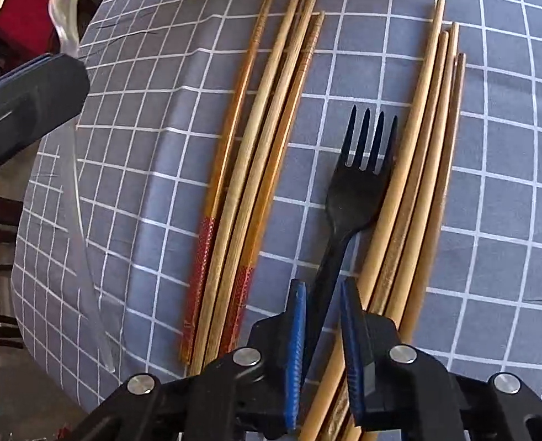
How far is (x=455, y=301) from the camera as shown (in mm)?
129

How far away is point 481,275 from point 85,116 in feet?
0.965

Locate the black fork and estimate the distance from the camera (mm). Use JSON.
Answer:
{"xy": [348, 199], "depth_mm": 152}

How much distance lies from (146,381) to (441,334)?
4.72 inches

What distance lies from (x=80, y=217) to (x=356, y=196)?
0.648 ft

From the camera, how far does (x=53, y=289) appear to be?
0.237 m

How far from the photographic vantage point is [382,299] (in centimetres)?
13.9

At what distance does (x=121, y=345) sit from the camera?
0.199 meters

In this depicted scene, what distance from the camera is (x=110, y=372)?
204mm

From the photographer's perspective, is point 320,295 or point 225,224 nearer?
point 320,295

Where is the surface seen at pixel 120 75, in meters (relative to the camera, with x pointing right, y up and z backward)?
(-0.123, 0.111, -0.233)

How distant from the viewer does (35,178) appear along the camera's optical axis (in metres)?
0.268

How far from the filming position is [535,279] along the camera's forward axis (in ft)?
0.377

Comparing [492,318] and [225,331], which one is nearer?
[492,318]

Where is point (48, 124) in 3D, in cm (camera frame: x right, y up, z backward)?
(-6.0, 2.5, -7.4)

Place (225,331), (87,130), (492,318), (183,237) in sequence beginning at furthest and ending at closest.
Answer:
(87,130)
(183,237)
(225,331)
(492,318)

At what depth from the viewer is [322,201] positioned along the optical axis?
158 millimetres

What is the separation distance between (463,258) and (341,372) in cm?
7.4
